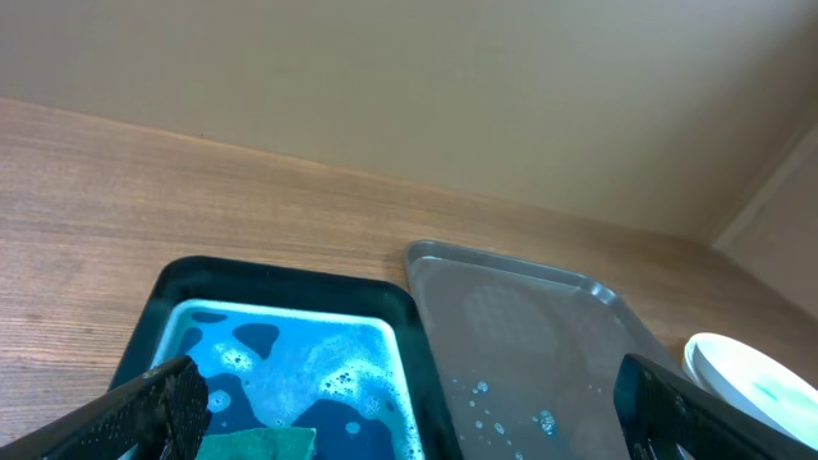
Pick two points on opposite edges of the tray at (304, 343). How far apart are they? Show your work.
Physical span ≈ 20.1 cm
Opposite edges: (130, 339), (439, 382)
Span in pixels = √((439 − 130)² + (382 − 339)²) = 312 px
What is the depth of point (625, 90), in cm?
67.9
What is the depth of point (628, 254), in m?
0.718
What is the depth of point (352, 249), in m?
0.449
